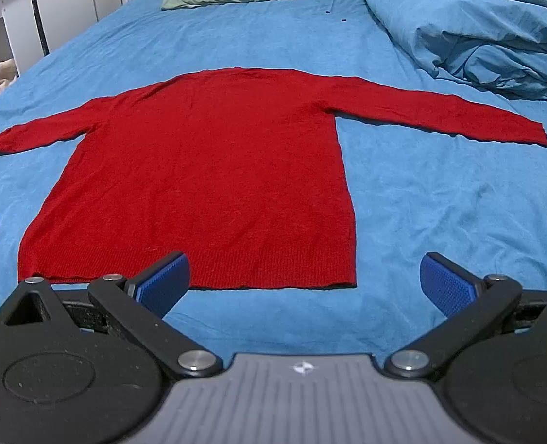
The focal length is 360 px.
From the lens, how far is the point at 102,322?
0.09 m

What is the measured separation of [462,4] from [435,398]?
0.80 m

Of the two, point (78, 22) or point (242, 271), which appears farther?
point (78, 22)

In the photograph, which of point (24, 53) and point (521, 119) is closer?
point (521, 119)

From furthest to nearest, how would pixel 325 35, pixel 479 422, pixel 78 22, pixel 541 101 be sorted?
pixel 78 22 > pixel 325 35 > pixel 541 101 > pixel 479 422

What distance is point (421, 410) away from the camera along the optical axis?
0.157 feet

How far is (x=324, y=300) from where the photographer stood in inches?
13.70

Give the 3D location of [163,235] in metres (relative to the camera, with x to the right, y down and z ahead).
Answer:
(-0.132, 0.017, 0.423)

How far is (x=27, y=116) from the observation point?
729 millimetres

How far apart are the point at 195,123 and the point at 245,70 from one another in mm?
250

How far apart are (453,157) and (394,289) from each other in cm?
26.7

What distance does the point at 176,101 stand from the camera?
695 mm

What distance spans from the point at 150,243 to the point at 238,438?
39.2cm

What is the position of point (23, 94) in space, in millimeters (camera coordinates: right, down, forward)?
(-742, -342, 826)

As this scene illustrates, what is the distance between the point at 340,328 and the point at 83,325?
27.4cm

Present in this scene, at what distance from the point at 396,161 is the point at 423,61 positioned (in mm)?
335

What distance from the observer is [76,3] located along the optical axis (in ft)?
4.34

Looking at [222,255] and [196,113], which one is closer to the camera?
[222,255]

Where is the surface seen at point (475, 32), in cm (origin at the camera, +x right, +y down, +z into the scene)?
(41.2, -38.1, 58.3)

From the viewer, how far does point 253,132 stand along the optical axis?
581mm

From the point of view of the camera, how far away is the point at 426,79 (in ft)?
2.20

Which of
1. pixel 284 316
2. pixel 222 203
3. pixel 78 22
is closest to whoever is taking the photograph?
pixel 284 316

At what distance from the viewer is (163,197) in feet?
1.54
